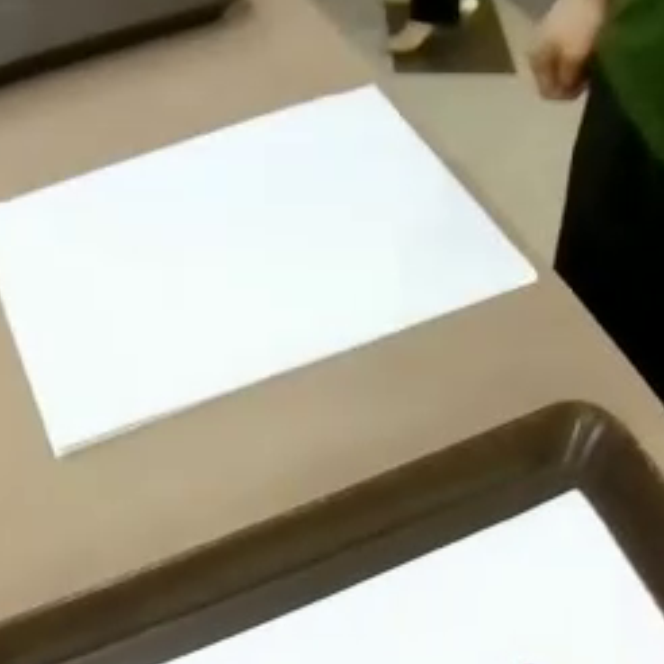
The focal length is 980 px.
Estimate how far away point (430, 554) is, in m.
0.448
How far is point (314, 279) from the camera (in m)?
0.568
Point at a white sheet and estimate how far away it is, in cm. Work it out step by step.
Pixel: (168, 279)
Edges: (13, 335), (449, 175)
Apparent size = √((449 - 13)² + (335 - 175)²) = 464 px
Physical size ≈ 29.4 cm
Distance = focal length × physical size / apparent size = 980 × 29.4 / 464 = 62.1 cm
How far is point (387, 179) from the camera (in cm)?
61.5
